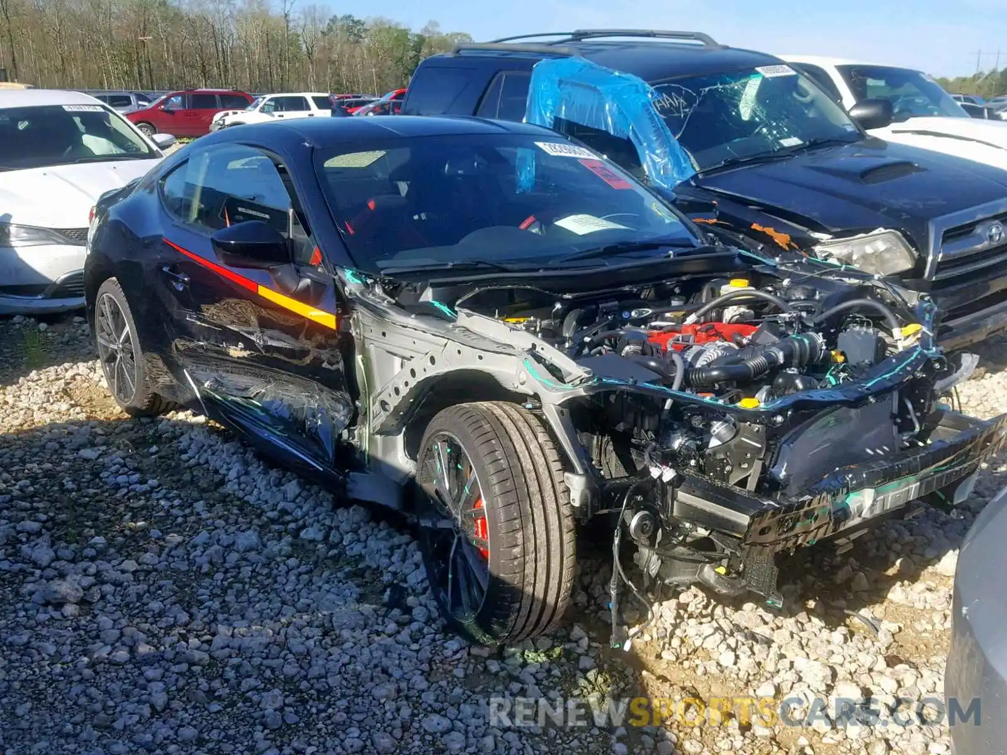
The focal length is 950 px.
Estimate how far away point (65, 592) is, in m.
3.488
